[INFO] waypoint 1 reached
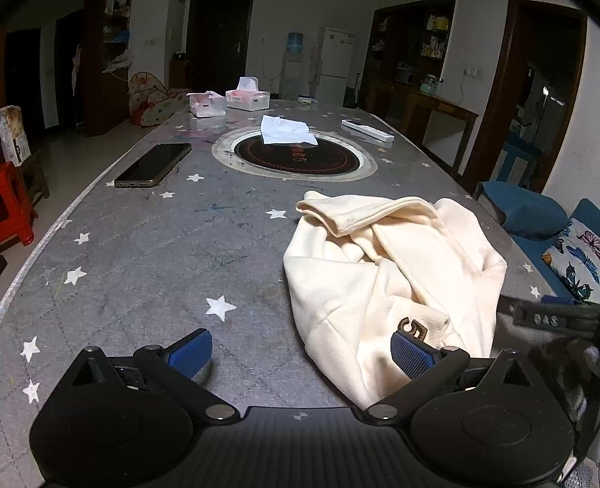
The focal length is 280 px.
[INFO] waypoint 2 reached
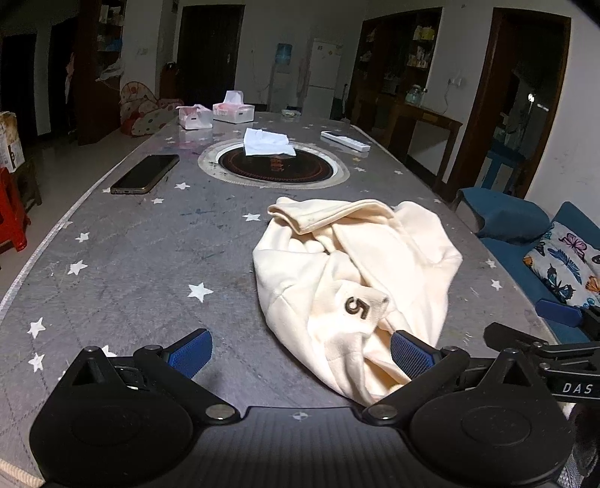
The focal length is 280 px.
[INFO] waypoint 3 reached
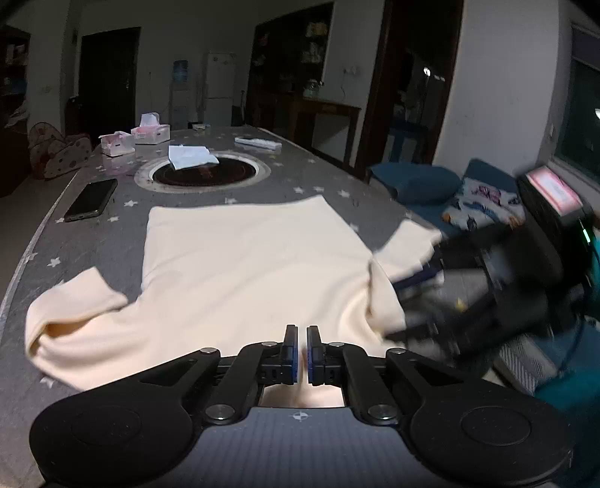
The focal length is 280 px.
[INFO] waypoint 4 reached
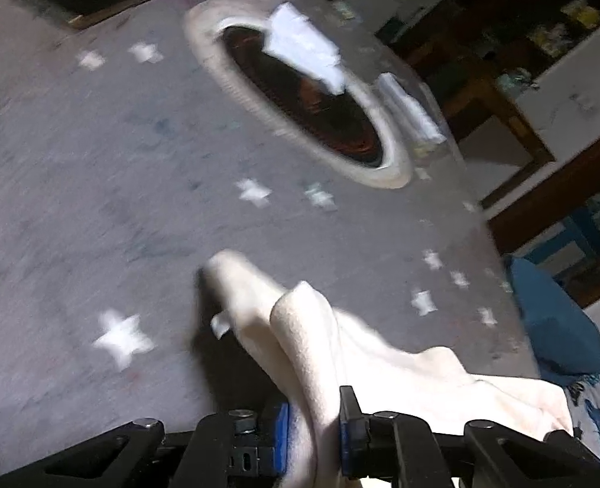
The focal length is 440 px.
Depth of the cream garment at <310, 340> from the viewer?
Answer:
14.2 cm
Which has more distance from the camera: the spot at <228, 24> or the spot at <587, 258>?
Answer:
The spot at <587, 258>
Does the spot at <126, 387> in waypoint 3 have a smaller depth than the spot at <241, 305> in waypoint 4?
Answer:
Yes
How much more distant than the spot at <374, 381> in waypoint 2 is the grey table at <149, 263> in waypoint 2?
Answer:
6.9 cm
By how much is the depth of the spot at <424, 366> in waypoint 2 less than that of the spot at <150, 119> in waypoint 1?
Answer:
246.0 cm
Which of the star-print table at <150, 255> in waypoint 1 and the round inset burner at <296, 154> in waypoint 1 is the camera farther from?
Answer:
The round inset burner
